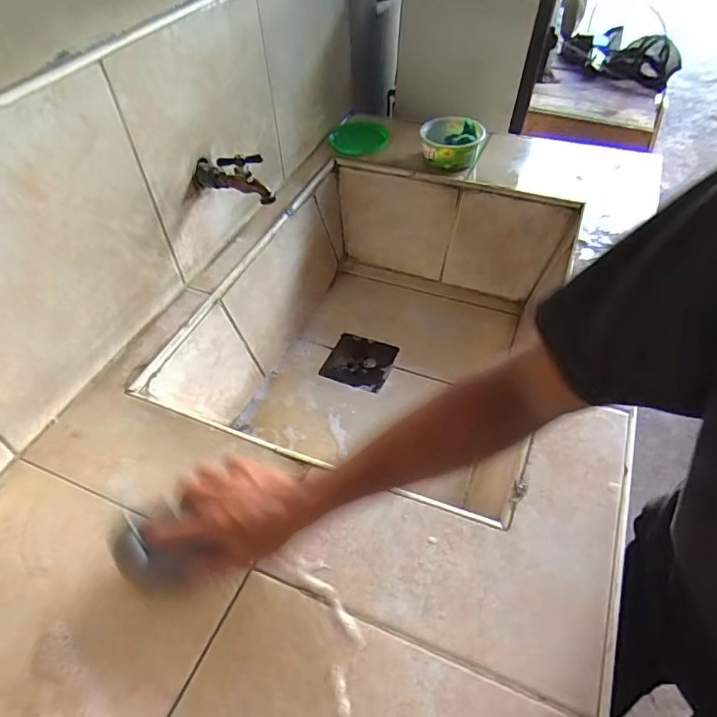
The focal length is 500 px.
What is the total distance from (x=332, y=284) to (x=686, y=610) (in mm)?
750

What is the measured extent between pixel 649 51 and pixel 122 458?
2053 millimetres

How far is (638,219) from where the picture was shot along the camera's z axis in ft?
3.17

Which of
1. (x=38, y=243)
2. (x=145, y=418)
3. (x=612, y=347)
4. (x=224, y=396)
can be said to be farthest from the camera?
(x=224, y=396)

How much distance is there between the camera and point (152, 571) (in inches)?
16.65

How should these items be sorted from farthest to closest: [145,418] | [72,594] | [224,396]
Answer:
[224,396] > [145,418] > [72,594]

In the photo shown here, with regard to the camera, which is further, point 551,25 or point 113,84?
point 551,25

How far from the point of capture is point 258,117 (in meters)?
0.78

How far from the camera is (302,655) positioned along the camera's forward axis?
41.0cm

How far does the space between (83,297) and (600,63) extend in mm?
1988

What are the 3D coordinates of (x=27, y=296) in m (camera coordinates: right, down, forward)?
(-0.332, -0.062, 0.503)

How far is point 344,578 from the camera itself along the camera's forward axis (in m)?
0.45

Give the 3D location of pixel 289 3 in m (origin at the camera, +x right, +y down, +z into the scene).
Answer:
(-0.106, -0.542, 0.767)

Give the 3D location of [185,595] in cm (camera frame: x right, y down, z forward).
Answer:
(-15.1, 20.7, 43.8)

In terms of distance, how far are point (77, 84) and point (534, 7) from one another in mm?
992

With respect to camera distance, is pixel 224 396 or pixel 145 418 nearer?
pixel 145 418

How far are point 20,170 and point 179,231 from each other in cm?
24.1

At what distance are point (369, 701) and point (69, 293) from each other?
0.49m

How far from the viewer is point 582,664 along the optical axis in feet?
1.30

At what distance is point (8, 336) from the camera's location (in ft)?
1.63

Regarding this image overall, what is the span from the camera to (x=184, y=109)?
0.64m

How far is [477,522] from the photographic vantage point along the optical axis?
1.565 feet

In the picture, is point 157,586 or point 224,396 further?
point 224,396
